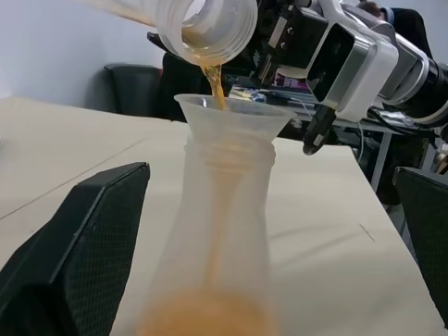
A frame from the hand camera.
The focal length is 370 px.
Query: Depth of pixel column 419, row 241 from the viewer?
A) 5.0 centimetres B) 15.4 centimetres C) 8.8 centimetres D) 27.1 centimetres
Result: C
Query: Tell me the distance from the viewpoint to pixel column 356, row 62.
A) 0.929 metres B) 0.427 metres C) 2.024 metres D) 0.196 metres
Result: D
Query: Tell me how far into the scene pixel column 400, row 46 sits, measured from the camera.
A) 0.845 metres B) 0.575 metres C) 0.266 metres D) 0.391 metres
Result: C
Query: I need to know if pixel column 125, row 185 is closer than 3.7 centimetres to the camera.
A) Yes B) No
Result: B
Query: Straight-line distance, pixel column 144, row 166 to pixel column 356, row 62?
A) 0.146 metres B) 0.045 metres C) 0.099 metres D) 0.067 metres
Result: A
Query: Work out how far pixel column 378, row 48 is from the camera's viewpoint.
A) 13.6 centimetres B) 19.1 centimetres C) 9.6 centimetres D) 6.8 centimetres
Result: B
